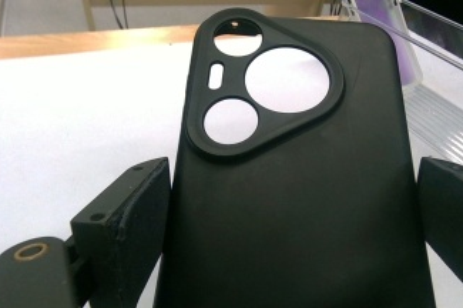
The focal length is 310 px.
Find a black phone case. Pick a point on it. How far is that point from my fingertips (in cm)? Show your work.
Where the fingertips would meet: at (288, 176), depth: about 11.2 cm
Black phone case: at (295, 264), depth: about 7.5 cm
Forward = object depth - fingertip depth = 7.5 - 11.2 = -3.7 cm
Right of the fingertips: about -0.1 cm
Down from the fingertips: about 2.1 cm
Straight-line distance = sqrt(forward^2 + right^2 + down^2) = sqrt((-3.7)^2 + (-0.1)^2 + 2.1^2) = 4.3 cm
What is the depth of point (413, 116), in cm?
32.1
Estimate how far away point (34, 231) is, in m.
0.178
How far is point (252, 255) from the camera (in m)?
0.076
